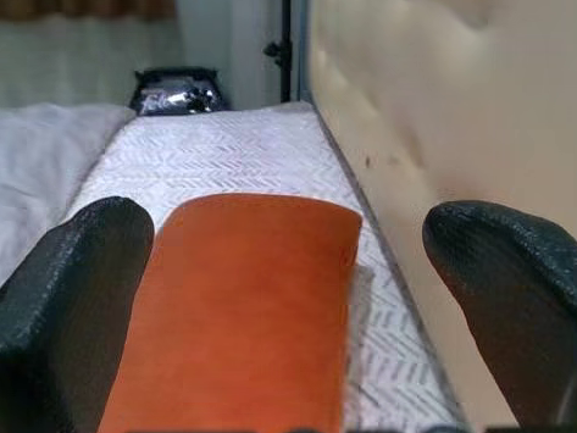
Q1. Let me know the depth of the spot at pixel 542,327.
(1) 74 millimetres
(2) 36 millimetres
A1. 1

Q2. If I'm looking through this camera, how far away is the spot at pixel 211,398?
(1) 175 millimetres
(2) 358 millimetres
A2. 2

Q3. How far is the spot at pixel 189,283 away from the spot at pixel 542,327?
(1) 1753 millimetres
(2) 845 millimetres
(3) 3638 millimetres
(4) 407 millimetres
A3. 4

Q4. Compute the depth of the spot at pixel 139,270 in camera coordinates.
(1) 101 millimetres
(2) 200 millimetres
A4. 1

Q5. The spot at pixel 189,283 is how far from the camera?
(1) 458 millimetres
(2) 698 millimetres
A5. 1

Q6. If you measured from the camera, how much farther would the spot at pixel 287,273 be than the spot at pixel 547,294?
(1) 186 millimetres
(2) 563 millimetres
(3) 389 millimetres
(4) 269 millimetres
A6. 3

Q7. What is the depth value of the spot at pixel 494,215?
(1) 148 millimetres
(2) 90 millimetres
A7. 2

